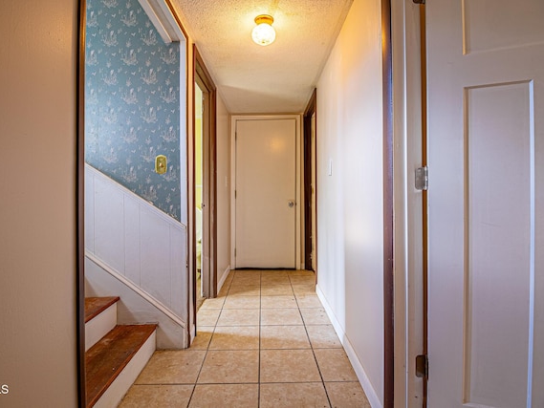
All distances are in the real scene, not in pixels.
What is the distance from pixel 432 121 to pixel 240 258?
3.34 meters

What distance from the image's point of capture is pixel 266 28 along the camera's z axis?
5.96 ft

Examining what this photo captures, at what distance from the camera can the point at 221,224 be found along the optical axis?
3308 millimetres

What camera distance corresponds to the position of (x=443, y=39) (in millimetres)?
1022

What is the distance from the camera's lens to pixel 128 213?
6.10ft

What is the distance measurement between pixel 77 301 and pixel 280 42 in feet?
6.91

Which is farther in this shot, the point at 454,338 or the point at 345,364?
the point at 345,364

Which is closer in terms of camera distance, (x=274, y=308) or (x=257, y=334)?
(x=257, y=334)

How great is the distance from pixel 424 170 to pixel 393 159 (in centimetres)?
12

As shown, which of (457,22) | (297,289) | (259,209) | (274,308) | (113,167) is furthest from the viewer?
(259,209)

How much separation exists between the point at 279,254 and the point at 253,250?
374 mm

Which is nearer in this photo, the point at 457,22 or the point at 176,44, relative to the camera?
the point at 457,22

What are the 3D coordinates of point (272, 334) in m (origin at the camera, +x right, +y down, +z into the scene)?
(0.00, 0.96, 2.08)

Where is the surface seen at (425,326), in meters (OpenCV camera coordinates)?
(0.60, 0.47, 1.11)

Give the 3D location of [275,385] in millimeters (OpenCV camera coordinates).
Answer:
(19, 978, 1525)

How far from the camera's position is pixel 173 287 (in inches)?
74.3

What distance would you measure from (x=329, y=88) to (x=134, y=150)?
5.26 ft

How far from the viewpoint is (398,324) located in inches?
45.5

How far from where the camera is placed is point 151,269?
188cm

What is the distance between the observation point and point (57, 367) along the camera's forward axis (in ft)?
2.57

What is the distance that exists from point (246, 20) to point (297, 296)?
8.05ft

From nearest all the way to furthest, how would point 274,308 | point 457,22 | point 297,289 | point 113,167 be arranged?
point 457,22, point 113,167, point 274,308, point 297,289

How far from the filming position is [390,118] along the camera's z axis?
3.87ft
